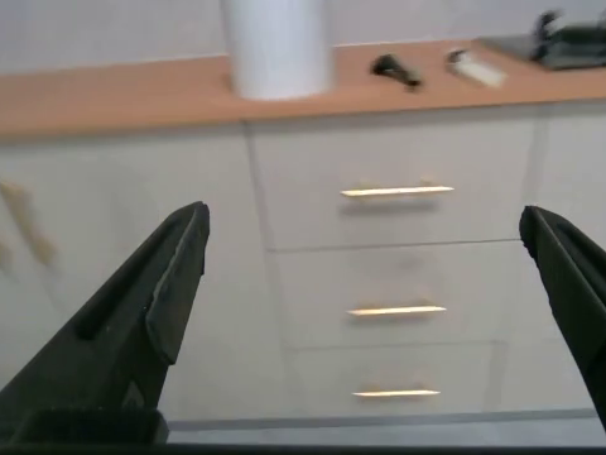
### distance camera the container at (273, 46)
Depth: 51.4 centimetres.

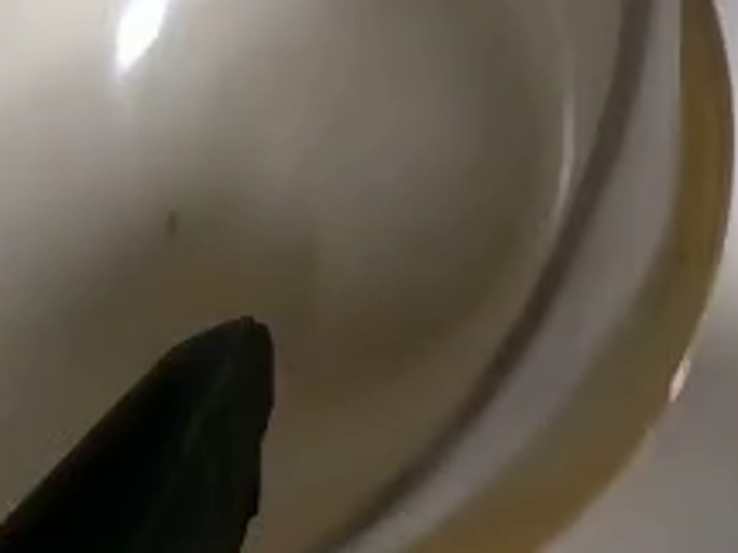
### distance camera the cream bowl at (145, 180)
Depth: 18.9 centimetres.

